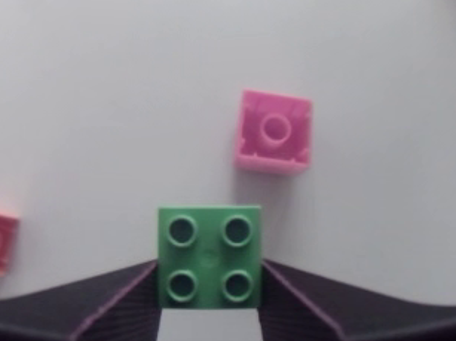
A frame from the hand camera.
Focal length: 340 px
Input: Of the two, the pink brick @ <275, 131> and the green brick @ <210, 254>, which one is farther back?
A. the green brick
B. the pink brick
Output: B
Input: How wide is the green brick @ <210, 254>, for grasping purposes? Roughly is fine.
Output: 3 cm
